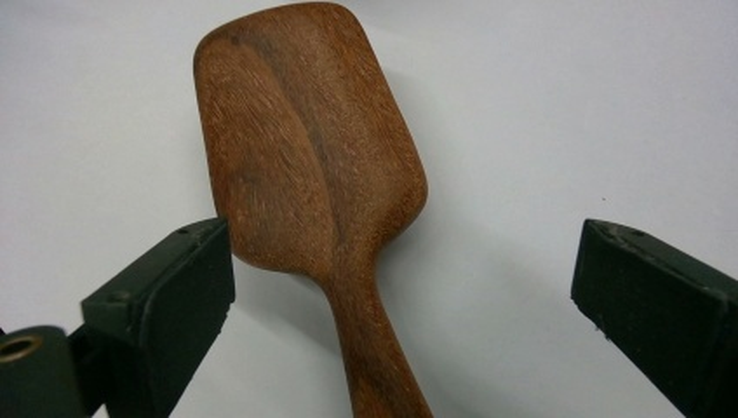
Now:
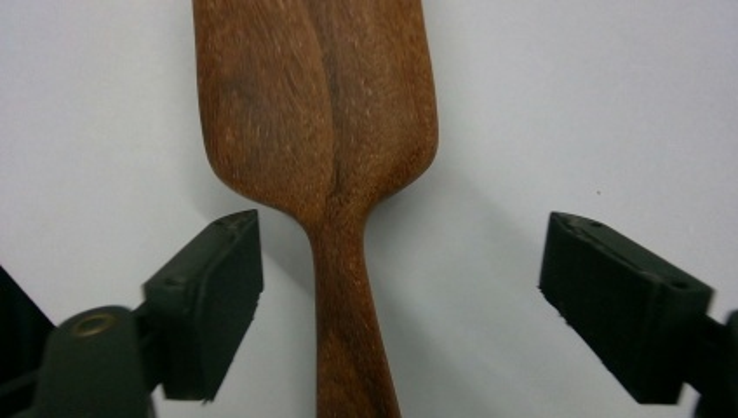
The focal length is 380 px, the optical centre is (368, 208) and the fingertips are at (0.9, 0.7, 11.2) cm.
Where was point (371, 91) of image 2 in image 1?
[355, 152]
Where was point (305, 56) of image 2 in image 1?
[294, 137]
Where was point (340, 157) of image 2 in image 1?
[338, 211]
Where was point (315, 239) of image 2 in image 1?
[330, 290]
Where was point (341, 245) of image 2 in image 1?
[354, 290]
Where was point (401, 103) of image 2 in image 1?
[383, 156]
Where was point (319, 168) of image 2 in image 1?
[321, 224]
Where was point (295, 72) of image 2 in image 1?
[287, 151]
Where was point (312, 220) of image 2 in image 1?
[323, 273]
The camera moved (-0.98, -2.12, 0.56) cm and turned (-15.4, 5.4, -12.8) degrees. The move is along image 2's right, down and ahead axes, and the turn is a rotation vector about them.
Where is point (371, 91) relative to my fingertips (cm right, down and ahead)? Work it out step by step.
Match in image 1: (355, 152)
Lens distortion: small
Corrected for the turn = (355, 152) rotated by (15.4, -5.4, 12.8) degrees = (342, 35)
Disparity in y = 35 − 91 = -56 px
Pixels from centre = 35 − 208 = -173 px
Depth = (focal length × move down − pixels from centre × move ahead) / disparity = (380 × (-2.12) − (-173) × 0.56) / (-56) = (-805.6 − (-96.88)) / (-56) = -708.72 / (-56) = 12.7 cm
Right of the camera = (x − centre x) × depth / focal length = (371 − 368) × 12.7 / 380 = 0.1 cm
Down from the camera = (y − centre y) × depth / focal length = (91 − 208) × 12.7 / 380 = -3.9 cm
Offset = (right, down, depth) − fingertips = (0.1, -3.9, 12.7) − (0.9, 0.7, 11.2) = (-0.8, -4.6, 1.5) cm
Between the fingers? no
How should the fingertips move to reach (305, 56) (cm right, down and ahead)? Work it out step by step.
Match in image 1: (294, 137)
Lens distortion: small
Corrected for the turn = (294, 137) rotated by (15.4, -5.4, 12.8) degrees = (279, -1)
Disparity in y = -1 − 56 = -57 px
Pixels from centre = -1 − 208 = -209 px
Depth = (focal length × move down − pixels from centre × move ahead) / disparity = (380 × (-2.12) − (-209) × 0.56) / (-57) = (-805.6 − (-117.04)) / (-57) = -688.56 / (-57) = 12.1 cm
Right of the camera = (x − centre x) × depth / focal length = (305 − 368) × 12.1 / 380 = -2.0 cm
Down from the camera = (y − centre y) × depth / focal length = (56 − 208) × 12.1 / 380 = -4.8 cm
Offset = (right, down, depth) − fingertips = (-2.0, -4.8, 12.1) − (0.9, 0.7, 11.2) = (-2.9, -5.5, 0.9) cm
Between the fingers? no
